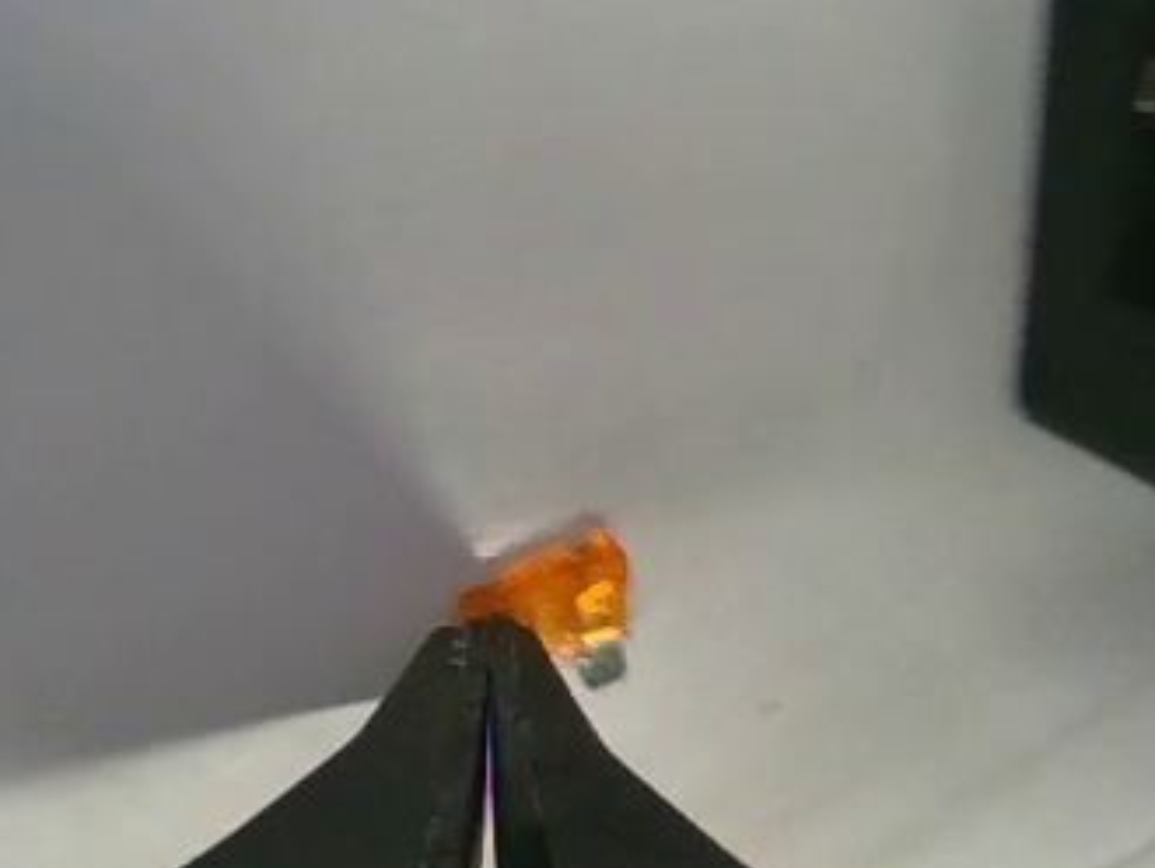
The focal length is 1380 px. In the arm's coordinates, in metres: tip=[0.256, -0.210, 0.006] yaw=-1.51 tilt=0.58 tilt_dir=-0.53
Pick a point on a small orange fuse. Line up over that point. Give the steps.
Small orange fuse: pixel (561, 593)
Where the gripper would land: (424, 632)
Error right in the picture ≈ 0.015 m
Error up in the picture ≈ 0.003 m
Picture right, in the arm's axes = (cos(yaw), sin(yaw)) = (cos(-1.51), sin(-1.51)) = (0.061, -0.998)
Picture up, in the arm's axes = (-sin(yaw), cos(yaw)) = (0.998, 0.061)
Move = error right × picture right + error up × picture up = 0.015 × (0.061, -0.998) + 0.003 × (0.998, 0.061) = (0.004, -0.015) m
New position = tip + move = (0.256, -0.210) + (0.004, -0.015) = (0.260, -0.225) m
Distance to move = √(0.004² + (-0.015)²) = 0.016 m
Already lined up (within 0.02 m)? 0.016 < 0.02, so yes
